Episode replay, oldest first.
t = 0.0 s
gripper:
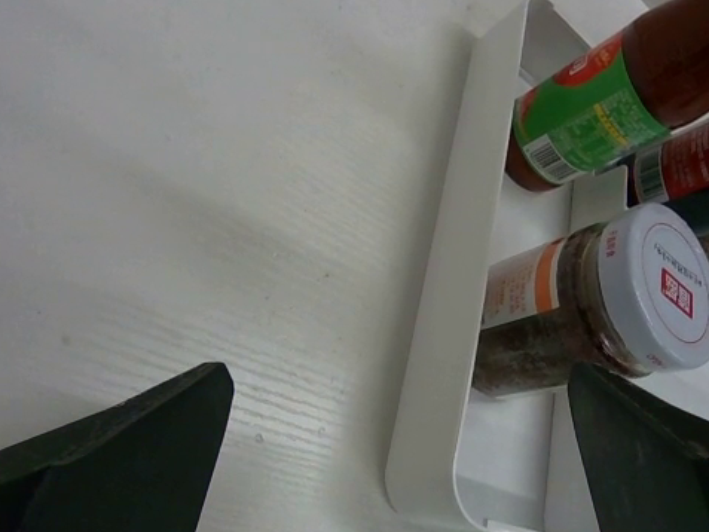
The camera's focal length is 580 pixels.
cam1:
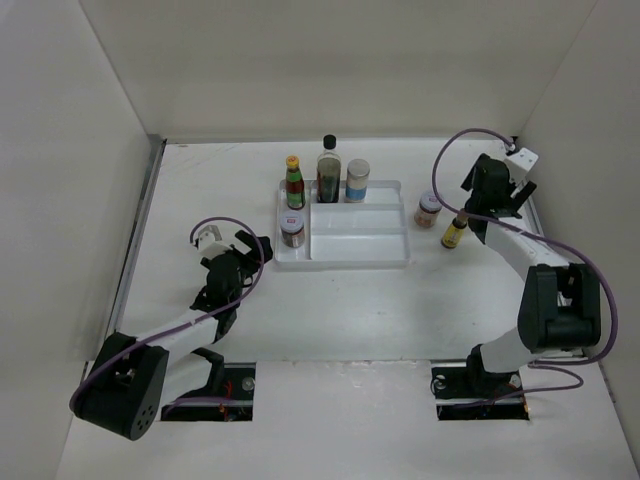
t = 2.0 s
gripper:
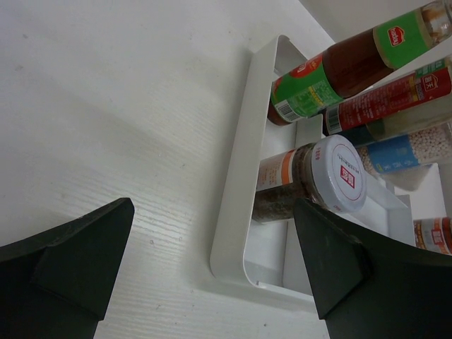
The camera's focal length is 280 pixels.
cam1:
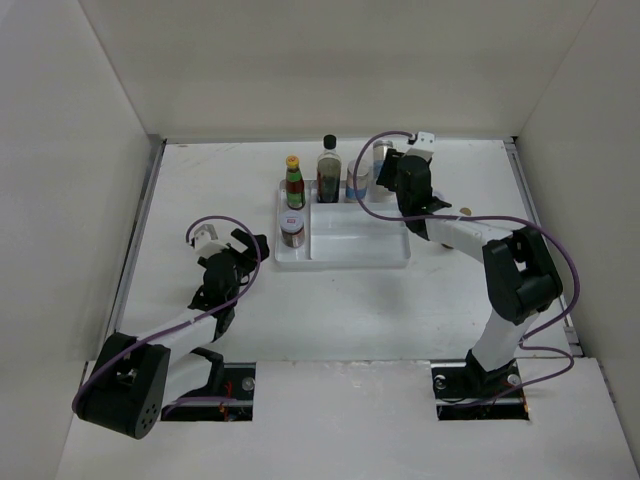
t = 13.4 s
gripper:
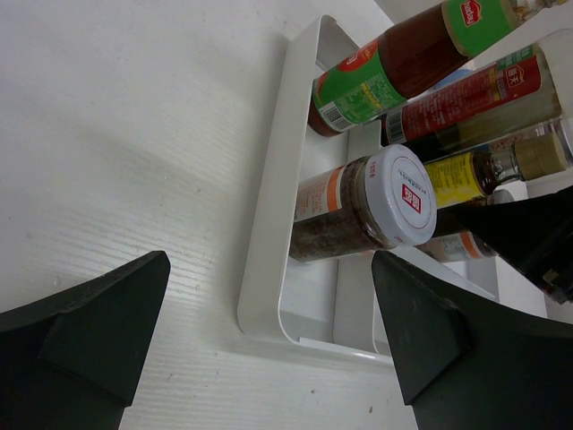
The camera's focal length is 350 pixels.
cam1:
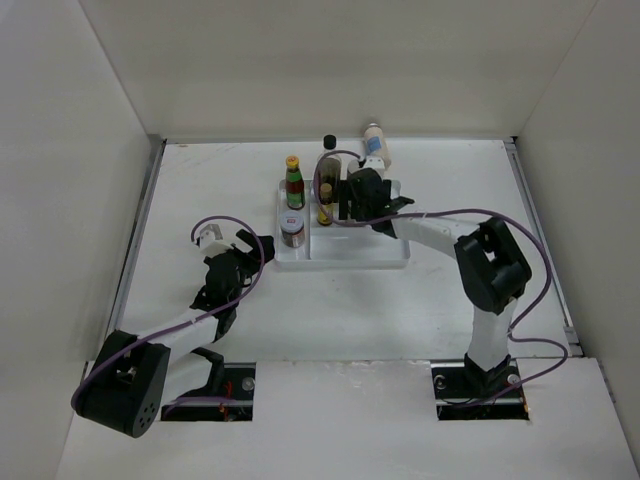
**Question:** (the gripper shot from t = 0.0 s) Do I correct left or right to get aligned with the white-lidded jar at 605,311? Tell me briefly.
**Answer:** Going by the photo, right.

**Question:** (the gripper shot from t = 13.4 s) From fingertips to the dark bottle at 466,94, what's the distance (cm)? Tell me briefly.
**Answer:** Approximately 23.8 cm.

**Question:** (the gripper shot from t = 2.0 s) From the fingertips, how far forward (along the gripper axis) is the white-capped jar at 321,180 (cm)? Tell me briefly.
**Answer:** 3.9 cm forward.

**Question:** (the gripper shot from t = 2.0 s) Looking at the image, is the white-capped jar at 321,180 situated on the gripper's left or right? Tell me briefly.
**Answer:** Right, as far as I can tell.

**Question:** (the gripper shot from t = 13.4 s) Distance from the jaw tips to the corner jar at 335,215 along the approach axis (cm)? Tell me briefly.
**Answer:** About 5.5 cm along the axis.

